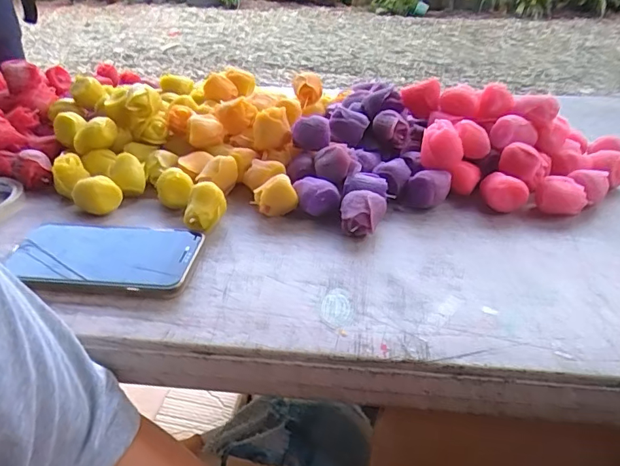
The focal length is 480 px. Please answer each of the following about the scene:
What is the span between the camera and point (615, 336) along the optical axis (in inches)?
13.34

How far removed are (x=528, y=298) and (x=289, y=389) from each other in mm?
193

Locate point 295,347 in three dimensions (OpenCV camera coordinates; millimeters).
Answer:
(-10, 79, 332)

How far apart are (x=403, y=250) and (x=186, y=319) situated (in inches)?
7.48

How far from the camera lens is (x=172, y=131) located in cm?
55.0

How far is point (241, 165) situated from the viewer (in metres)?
0.500

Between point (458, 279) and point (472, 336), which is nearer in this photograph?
point (472, 336)

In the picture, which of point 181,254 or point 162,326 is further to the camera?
point 181,254

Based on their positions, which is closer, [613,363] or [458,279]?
[613,363]

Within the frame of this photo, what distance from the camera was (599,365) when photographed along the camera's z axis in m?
0.316

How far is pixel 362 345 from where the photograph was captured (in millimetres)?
334

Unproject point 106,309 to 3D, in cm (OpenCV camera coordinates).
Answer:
(-15.4, 5.8, 36.5)

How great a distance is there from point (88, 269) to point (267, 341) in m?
0.165

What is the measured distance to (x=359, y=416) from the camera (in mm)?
491

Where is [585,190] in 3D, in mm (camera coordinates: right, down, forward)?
(262, -40, 458)

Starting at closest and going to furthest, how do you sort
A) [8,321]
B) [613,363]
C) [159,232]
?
[8,321] < [613,363] < [159,232]

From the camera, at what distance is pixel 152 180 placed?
0.499 metres

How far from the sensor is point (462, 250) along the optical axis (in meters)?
0.417

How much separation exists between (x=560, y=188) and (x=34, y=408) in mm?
455

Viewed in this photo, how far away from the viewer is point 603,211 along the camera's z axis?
472mm

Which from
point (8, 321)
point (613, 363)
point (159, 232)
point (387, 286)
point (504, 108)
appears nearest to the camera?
point (8, 321)

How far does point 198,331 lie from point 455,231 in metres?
0.247

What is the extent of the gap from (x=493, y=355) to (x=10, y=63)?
61.4cm
